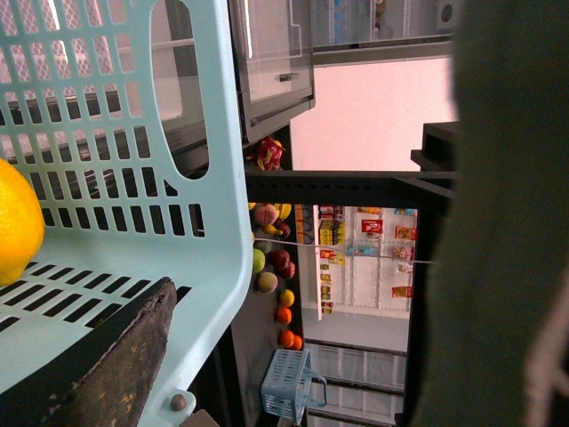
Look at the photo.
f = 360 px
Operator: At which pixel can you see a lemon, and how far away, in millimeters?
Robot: (13, 221), 214 mm
